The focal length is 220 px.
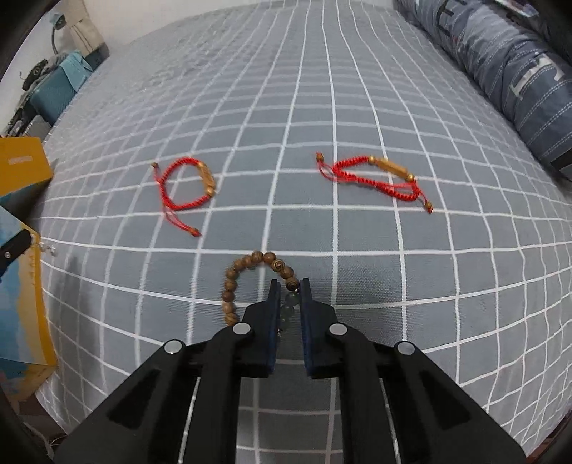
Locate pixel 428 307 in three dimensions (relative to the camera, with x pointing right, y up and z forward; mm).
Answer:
(95, -53, 127)

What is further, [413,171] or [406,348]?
[413,171]

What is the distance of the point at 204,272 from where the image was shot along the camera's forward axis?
0.479 ft

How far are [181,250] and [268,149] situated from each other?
120mm

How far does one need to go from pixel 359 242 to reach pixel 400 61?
43.6cm

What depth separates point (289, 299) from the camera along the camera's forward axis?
136 millimetres

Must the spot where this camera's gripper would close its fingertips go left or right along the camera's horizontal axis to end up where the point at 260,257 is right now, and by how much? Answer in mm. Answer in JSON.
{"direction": "left", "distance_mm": 22}

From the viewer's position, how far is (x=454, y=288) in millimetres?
129

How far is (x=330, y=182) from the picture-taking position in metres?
0.17

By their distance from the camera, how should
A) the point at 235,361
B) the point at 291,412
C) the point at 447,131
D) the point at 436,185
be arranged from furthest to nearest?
the point at 447,131
the point at 436,185
the point at 291,412
the point at 235,361

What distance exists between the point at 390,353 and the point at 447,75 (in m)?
0.55

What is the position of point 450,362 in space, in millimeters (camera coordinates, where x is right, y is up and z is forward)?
(115, -94, 108)

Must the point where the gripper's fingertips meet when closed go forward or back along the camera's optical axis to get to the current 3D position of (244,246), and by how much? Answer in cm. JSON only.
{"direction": "forward", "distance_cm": 2.4}

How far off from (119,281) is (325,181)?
0.653 ft

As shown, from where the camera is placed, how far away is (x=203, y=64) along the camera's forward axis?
339mm

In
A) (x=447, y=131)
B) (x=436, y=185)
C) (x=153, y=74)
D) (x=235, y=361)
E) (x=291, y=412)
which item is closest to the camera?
(x=235, y=361)

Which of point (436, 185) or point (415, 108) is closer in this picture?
point (436, 185)

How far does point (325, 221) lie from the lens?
0.16 m

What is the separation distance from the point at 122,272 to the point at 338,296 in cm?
17.8

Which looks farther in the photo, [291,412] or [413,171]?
[413,171]

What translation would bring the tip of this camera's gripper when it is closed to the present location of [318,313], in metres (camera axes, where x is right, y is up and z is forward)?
(0.010, 0.003, -0.041)

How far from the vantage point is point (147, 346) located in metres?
0.12

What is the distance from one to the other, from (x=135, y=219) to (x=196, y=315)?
0.378 feet

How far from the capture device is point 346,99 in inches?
9.31

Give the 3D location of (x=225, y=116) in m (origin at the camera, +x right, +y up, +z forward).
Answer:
(-0.080, 0.141, 0.232)

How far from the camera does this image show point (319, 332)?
0.252 ft

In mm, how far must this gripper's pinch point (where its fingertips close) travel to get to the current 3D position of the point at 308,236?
44
